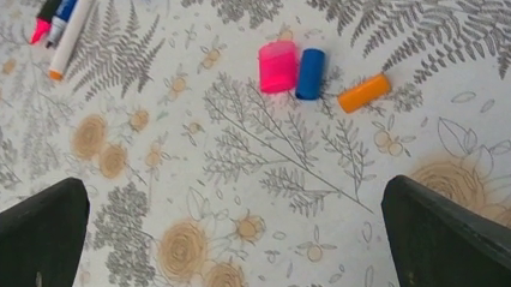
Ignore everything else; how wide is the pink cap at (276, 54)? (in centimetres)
2.5 centimetres
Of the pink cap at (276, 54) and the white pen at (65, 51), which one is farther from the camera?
the white pen
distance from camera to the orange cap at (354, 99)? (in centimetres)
31.0 centimetres
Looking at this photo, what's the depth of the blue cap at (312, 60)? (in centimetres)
33.0 centimetres
